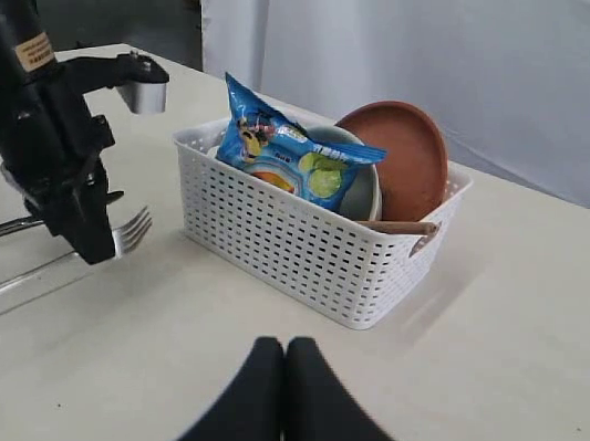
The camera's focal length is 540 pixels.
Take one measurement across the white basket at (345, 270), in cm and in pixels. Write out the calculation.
Real span ≈ 21.7 cm
Edges: (182, 200), (434, 256)
Span in pixels = √((434 − 182)² + (256 − 200)²) = 258 px
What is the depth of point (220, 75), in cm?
116.5
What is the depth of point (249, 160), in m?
0.412
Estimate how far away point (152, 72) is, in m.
0.352
